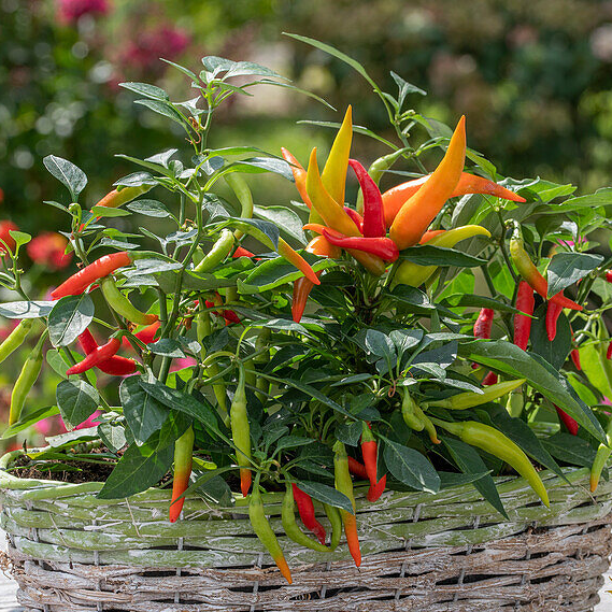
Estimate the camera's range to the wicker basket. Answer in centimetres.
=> The camera is 112.6 cm from the wicker basket.
